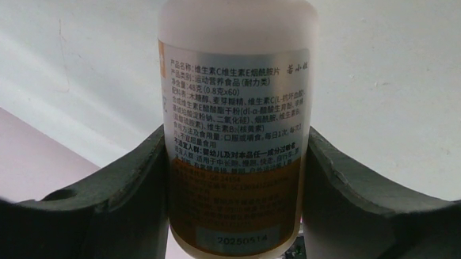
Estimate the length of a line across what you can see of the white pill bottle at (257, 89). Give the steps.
Real span ≈ 4.6 cm
Edge pixels: (162, 88), (312, 91)
Span in the image = √((312 - 162)² + (91 - 88)²) = 150 px
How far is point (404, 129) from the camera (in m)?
0.201
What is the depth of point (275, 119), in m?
0.097
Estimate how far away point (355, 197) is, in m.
0.067
